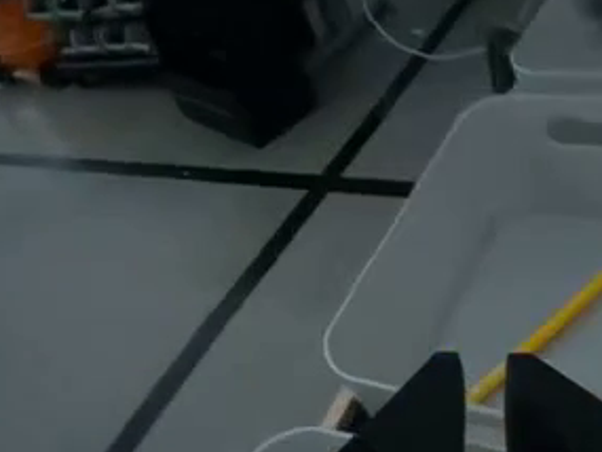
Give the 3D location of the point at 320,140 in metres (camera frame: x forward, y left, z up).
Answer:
(2.214, -0.068, 0.268)

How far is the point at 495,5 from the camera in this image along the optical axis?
2.536 m

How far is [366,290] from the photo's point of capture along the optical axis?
29.4 cm

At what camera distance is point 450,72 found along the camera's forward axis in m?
2.261

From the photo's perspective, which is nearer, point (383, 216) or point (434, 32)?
point (383, 216)

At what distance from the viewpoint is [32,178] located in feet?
8.907

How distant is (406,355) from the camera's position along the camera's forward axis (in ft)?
1.072

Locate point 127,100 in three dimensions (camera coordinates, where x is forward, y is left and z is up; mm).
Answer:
(2959, 674, 498)

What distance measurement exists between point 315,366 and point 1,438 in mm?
771

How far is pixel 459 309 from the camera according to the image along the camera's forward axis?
36.0 centimetres

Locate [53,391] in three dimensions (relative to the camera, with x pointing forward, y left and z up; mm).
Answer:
(1757, 583, -403)

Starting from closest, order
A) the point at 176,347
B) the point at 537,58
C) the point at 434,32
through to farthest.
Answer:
1. the point at 537,58
2. the point at 176,347
3. the point at 434,32

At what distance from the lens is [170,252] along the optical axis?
6.693ft

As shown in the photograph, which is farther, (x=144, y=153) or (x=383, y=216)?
(x=144, y=153)

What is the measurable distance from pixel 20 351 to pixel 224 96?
96.3 centimetres

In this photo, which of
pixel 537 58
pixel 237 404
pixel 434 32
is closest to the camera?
pixel 537 58

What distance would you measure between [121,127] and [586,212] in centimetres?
257.8

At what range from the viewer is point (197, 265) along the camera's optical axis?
1939mm

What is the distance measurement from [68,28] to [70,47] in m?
0.082

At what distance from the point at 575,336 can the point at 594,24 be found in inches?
10.90

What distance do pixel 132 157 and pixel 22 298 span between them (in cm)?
66.7

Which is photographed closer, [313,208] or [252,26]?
[313,208]

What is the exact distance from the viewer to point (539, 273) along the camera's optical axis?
360 mm
